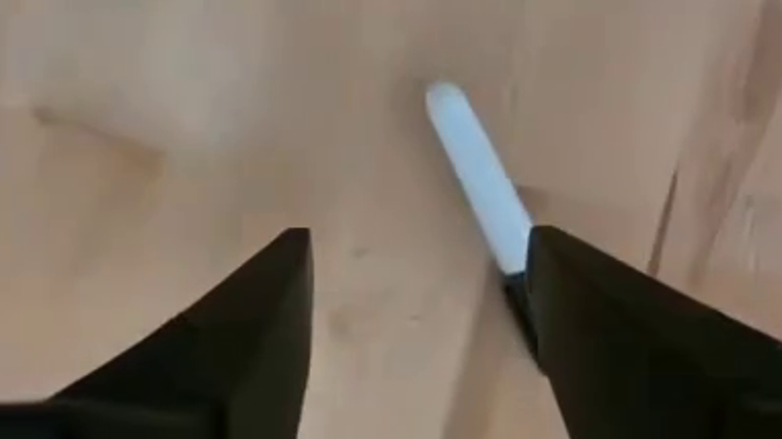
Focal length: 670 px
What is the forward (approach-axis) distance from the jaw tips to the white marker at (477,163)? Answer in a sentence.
In the pointing direction, the distance still to close between the jaws and the white marker at (477,163) is 64 millimeters.
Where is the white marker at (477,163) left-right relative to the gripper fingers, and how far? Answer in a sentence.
Lining my fingers up with the white marker at (477,163) takes a sideways move of 17 millimeters to the right.
